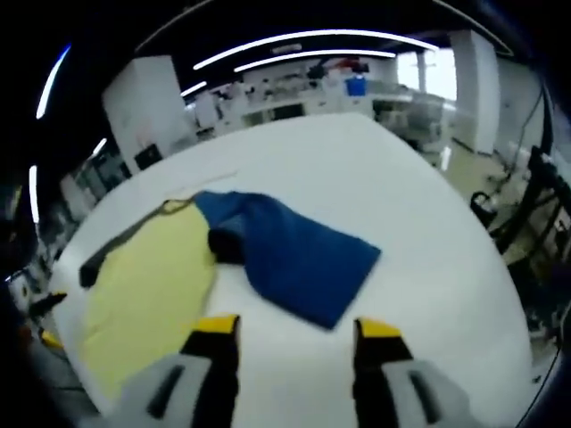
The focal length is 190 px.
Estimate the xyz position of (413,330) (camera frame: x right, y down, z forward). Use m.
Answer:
(0.103, 0.084, 0.119)

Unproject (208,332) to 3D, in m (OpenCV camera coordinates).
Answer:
(-0.045, 0.053, 0.082)

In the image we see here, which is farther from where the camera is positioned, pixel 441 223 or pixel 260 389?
pixel 441 223

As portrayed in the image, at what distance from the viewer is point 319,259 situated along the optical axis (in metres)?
0.194

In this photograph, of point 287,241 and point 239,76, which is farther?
point 239,76

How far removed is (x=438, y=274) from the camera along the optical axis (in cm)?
14.8

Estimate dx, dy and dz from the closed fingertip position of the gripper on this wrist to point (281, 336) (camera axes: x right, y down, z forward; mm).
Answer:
(-21, 36, 17)

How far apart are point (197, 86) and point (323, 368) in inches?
267.21

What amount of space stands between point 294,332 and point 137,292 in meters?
0.247

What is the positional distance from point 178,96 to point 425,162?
3675mm

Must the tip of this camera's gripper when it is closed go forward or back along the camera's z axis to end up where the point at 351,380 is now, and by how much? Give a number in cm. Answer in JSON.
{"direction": "back", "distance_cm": 2.3}

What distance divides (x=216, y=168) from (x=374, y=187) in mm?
431

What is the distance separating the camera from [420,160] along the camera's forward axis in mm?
323

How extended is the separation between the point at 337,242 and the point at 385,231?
0.207 feet

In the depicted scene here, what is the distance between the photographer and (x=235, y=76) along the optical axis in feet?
13.976

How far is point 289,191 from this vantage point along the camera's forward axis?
0.312 metres

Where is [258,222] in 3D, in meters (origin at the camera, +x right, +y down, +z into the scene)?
(-0.048, -0.013, 0.255)

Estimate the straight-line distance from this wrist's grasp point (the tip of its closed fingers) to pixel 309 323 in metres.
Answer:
0.033

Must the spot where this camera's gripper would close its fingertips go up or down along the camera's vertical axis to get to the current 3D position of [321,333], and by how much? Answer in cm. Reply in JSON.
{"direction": "down", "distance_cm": 3.0}

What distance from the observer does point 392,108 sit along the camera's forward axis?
2.206 metres

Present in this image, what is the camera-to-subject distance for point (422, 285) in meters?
0.146

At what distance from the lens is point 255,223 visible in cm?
25.3

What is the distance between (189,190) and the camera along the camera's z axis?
429 mm

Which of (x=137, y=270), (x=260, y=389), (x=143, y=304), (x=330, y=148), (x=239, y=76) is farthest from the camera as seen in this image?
(x=239, y=76)

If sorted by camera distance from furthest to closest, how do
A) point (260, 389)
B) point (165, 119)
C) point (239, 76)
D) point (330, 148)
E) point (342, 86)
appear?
point (239, 76), point (165, 119), point (342, 86), point (330, 148), point (260, 389)

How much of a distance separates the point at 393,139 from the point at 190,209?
55.2cm

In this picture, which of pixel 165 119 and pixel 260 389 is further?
pixel 165 119
